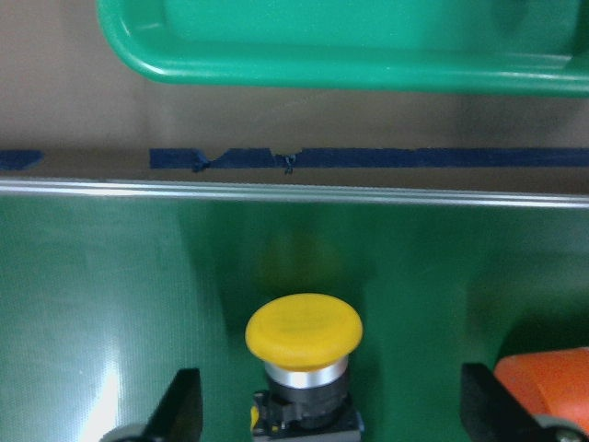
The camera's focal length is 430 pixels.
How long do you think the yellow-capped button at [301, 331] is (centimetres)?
4

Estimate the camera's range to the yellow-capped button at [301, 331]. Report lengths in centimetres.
14

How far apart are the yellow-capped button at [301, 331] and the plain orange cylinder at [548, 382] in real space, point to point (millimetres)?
88

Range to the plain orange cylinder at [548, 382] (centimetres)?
15

